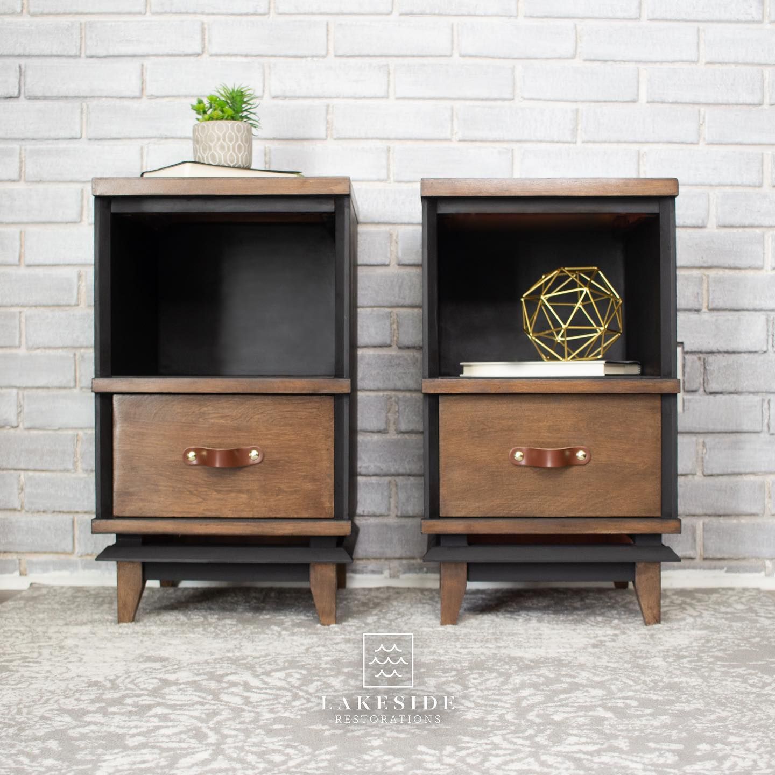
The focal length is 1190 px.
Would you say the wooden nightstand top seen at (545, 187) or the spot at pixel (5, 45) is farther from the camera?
spot at pixel (5, 45)

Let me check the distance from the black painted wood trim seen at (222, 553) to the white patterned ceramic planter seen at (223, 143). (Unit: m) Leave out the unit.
0.66

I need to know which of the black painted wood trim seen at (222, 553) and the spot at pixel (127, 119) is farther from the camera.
spot at pixel (127, 119)

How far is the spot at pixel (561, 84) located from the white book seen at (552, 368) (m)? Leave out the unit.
0.60

